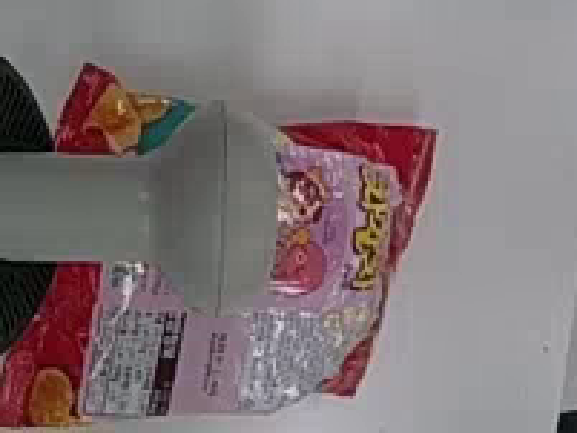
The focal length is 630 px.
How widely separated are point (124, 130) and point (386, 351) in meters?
0.261

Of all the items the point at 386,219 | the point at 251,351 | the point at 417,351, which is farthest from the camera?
the point at 417,351

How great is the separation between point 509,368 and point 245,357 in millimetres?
311

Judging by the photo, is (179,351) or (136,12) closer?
(179,351)

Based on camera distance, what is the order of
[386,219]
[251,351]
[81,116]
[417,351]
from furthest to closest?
[417,351]
[386,219]
[251,351]
[81,116]

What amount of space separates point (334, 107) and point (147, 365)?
0.206 m

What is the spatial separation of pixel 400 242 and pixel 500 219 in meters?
0.151

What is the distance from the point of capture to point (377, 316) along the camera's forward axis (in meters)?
0.386

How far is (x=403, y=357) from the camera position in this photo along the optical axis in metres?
0.466

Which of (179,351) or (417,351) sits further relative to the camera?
(417,351)

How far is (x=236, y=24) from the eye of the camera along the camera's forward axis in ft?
1.183

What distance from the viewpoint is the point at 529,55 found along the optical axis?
1.644 feet

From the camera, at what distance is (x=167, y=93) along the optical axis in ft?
1.128

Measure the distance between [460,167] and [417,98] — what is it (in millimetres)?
67

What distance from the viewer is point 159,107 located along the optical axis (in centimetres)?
30.1

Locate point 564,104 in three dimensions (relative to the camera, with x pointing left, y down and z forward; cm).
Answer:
(-22.8, -9.4, 53.0)

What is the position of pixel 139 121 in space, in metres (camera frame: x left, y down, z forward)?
(0.072, -0.045, 0.294)

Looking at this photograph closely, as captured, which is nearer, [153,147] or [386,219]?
[153,147]

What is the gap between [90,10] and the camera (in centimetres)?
31.4

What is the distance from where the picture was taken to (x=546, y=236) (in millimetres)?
540

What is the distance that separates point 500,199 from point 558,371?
0.183 metres

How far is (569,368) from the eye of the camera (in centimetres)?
193.6

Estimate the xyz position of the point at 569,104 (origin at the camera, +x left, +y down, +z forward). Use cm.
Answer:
(-23.5, -9.4, 53.5)
